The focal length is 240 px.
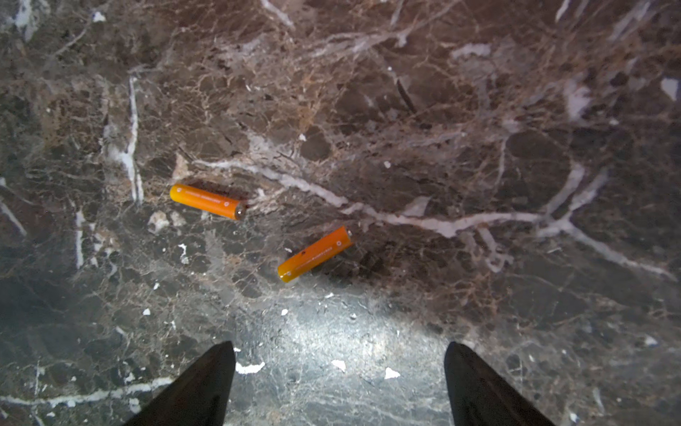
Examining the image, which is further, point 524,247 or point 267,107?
point 267,107

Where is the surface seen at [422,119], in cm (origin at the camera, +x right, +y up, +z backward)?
(4.0, 4.5, -11.3)

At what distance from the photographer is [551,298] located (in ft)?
0.356

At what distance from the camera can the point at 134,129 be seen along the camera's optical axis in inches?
5.87

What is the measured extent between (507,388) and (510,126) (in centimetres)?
9.6

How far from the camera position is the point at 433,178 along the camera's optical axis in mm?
114

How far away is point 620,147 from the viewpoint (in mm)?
98

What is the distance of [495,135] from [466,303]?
0.075 metres

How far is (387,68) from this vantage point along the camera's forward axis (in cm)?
11.4

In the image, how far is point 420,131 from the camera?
0.114m

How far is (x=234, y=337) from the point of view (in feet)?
0.484

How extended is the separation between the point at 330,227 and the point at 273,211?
3.4 centimetres

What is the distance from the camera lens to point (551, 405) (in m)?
0.112

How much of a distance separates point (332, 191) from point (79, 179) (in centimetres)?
17.8

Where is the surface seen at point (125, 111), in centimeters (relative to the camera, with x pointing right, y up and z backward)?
(-13.3, 6.4, -14.9)

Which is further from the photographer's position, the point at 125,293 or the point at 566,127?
the point at 125,293

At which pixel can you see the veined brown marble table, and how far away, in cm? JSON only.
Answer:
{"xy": [479, 110], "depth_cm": 10.8}

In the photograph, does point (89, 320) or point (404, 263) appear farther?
point (89, 320)
